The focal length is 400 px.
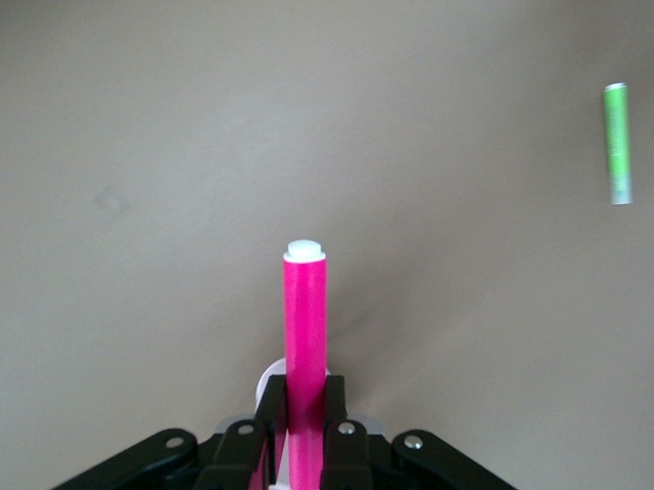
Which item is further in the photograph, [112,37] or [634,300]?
[634,300]

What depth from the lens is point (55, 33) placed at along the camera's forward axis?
0.354 meters

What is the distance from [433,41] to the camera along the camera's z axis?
393mm

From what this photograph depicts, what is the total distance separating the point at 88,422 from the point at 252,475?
0.398 m

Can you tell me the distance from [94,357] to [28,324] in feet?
0.227

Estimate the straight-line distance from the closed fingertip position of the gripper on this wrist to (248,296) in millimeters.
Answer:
251

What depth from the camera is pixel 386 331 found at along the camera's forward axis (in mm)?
426

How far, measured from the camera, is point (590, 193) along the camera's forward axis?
17.03 inches

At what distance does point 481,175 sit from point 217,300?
30.4 centimetres

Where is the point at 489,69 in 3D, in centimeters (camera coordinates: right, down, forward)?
(16.4, -18.4, 40.3)

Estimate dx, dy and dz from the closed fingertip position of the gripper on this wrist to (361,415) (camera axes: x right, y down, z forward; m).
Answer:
(0.044, 0.118, 0.262)

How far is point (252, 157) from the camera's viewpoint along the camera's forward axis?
15.24 inches

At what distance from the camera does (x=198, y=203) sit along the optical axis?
38.7cm

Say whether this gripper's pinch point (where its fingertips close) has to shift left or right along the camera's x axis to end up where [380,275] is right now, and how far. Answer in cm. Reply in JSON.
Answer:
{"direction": "right", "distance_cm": 6.3}

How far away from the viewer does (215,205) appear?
38.9 centimetres

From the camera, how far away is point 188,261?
1.289 ft

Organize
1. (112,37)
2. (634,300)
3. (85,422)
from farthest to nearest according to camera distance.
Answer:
(634,300)
(85,422)
(112,37)

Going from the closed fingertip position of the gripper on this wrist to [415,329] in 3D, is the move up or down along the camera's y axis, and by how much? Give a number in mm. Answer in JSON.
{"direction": "down", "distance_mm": 24}

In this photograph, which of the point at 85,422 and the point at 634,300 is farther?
the point at 634,300

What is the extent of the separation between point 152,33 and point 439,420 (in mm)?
495

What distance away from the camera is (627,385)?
46.9 cm

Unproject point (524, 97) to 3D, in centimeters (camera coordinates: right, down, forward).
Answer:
(20.3, -15.9, 41.1)

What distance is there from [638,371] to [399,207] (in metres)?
0.355

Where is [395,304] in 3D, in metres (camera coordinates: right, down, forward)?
(0.070, 0.059, 0.423)

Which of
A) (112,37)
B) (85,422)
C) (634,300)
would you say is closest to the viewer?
(112,37)

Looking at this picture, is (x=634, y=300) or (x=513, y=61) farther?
(x=634, y=300)

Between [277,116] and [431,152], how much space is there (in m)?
0.160
